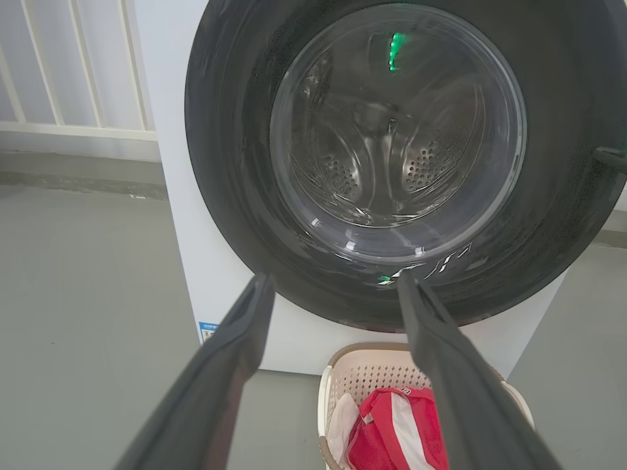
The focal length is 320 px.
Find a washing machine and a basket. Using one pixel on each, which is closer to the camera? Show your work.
Washing machine: pixel (380, 128), depth ≈ 41.3 cm
Basket: pixel (371, 366), depth ≈ 54.2 cm
Comparison: 41.3 < 54.2
Answer: washing machine
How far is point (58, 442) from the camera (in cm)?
48.7
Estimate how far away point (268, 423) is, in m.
0.54
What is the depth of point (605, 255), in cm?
115.9
